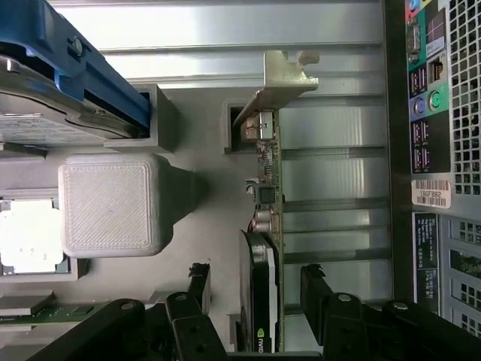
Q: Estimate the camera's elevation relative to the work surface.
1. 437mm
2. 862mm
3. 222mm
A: 3. 222mm
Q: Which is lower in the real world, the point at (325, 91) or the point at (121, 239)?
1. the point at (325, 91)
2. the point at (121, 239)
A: 1. the point at (325, 91)
